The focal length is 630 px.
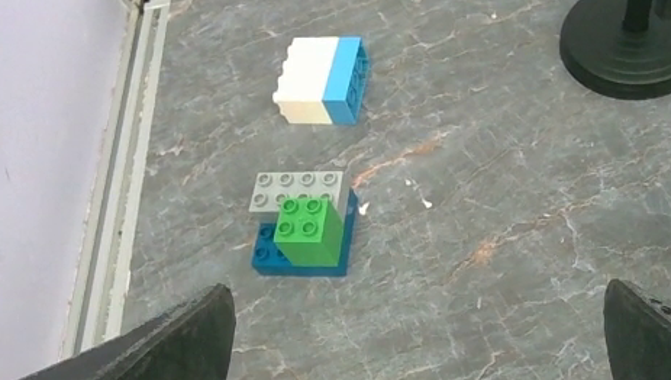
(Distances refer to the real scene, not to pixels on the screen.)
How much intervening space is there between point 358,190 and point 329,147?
0.163 ft

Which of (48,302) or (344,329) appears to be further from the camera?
(48,302)

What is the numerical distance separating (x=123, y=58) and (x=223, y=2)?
123mm

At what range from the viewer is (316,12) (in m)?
0.59

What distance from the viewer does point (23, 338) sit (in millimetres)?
499

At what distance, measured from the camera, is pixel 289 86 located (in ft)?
1.66

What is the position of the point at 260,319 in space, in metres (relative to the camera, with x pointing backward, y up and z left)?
(-0.445, -0.091, 0.051)

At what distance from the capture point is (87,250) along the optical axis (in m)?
0.57

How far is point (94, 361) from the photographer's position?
4.01 inches

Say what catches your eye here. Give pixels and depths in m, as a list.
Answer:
- white-and-blue block (323, 81): 0.498 m

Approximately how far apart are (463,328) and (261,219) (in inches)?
6.30

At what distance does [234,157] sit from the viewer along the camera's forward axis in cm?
52.6

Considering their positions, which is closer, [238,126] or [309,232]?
[309,232]

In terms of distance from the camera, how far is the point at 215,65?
0.59 metres

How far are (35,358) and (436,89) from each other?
371 millimetres

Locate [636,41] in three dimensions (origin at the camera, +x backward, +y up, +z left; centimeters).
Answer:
(-44.9, 11.3, -22.7)

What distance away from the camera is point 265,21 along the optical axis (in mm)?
598

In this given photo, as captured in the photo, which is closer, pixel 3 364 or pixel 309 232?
pixel 309 232
